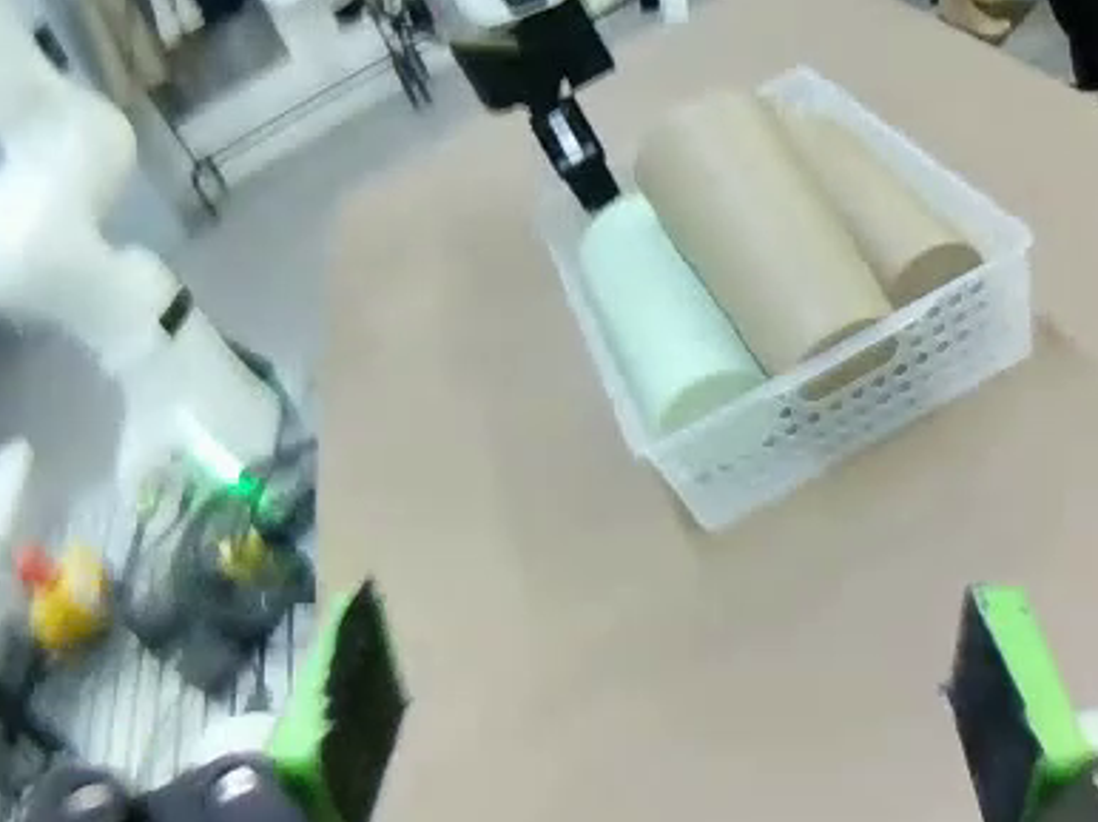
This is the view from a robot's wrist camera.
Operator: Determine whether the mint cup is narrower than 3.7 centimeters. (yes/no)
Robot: No
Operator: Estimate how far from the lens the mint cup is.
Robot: Depth: 52.1 centimeters.
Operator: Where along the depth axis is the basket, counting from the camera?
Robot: About 48.7 centimeters.
